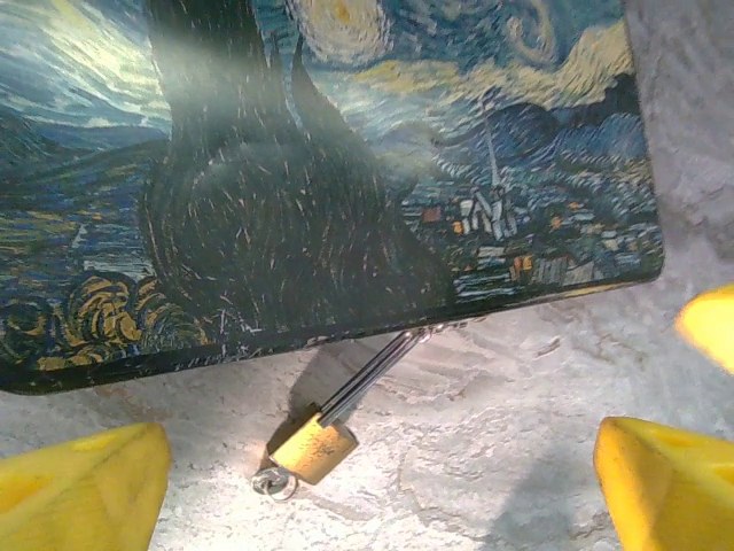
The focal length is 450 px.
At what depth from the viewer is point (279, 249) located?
10.7 cm

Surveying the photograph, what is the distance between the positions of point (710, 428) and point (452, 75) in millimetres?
381

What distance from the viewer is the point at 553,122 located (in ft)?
0.544

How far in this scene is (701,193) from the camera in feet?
1.402

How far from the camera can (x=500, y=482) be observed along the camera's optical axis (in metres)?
0.247

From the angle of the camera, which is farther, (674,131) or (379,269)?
(674,131)

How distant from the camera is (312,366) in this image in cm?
20.2

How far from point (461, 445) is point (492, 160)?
159 millimetres

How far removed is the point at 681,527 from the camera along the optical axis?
69 mm

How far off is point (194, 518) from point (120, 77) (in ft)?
0.506

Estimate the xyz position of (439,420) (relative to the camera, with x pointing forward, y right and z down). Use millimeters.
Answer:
(235, 39, 76)

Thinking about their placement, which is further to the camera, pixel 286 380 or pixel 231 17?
pixel 286 380

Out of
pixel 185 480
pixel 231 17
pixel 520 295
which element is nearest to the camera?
pixel 231 17

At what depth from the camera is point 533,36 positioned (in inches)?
6.54

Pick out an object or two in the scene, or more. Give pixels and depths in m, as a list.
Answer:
- painted box [344,172]: 0.119 m
- padlock [313,445]: 0.178 m

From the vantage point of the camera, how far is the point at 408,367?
22.9cm

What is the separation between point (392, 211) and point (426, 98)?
3.9 centimetres

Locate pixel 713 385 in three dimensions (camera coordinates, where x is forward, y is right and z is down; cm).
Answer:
(37.1, 29.2, 9.1)
